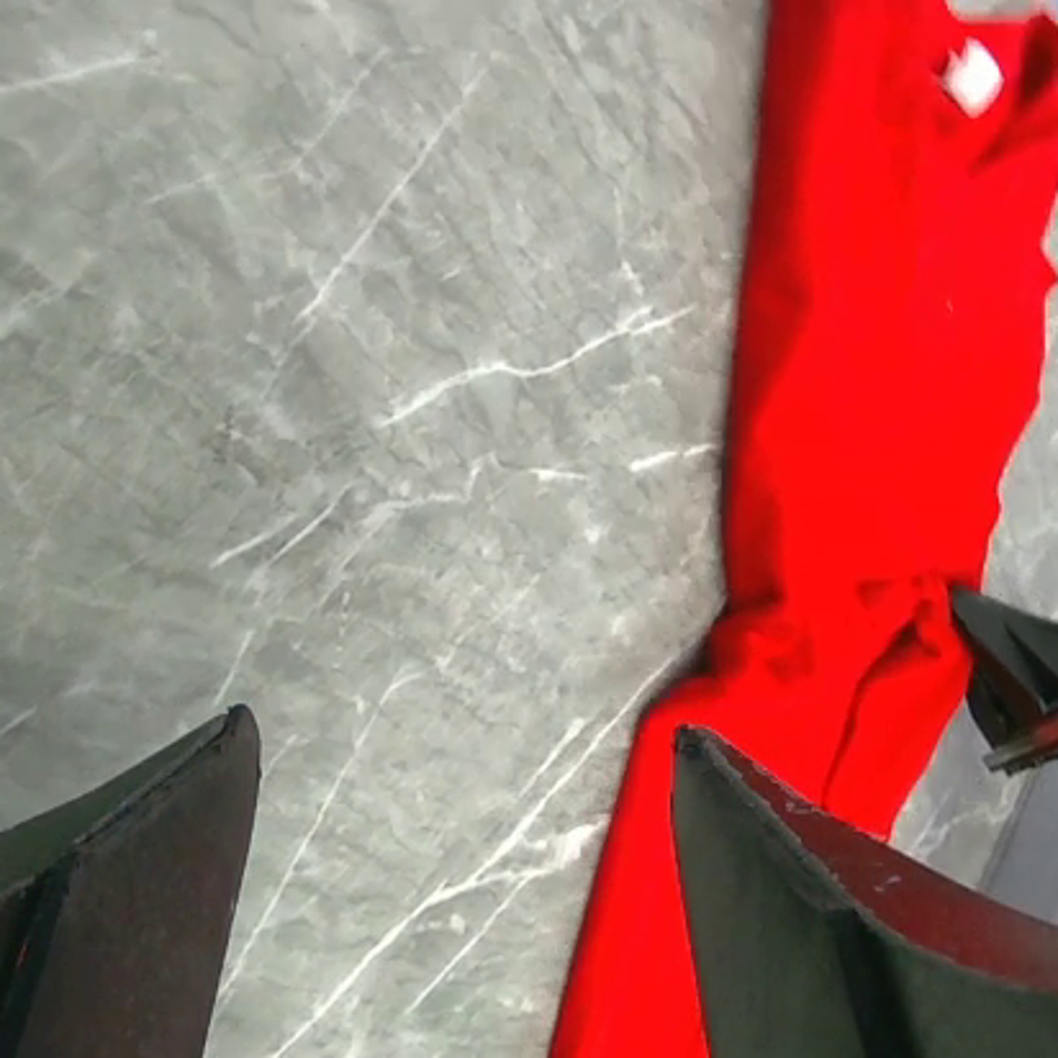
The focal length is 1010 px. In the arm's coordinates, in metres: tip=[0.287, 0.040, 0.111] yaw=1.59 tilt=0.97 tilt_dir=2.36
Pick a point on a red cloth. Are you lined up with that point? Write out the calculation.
Red cloth: pixel (897, 268)
Going straight down, the gripper lands at: (140, 614)
Offset right in the picture ≈ 0.294 m
Offset up in the picture ≈ 0.087 m
Picture right, in the arm's axes = (cos(yaw), sin(yaw)) = (cos(1.59), sin(1.59)) = (-0.019, 1.000)
Picture up, in the arm's axes = (-sin(yaw), cos(yaw)) = (-1.000, -0.019)
Move = offset right × picture right + offset up × picture up = 0.294 × (-0.019, 1.000) + 0.087 × (-1.000, -0.019) = (-0.093, 0.292) m
Goal = tip + move = (0.287, 0.040) + (-0.093, 0.292) = (0.194, 0.332) m
Distance to move = √((-0.093)² + 0.292²) = 0.306 m
Lined up (within 0.02 m)? 0.306 ≥ 0.02, so no
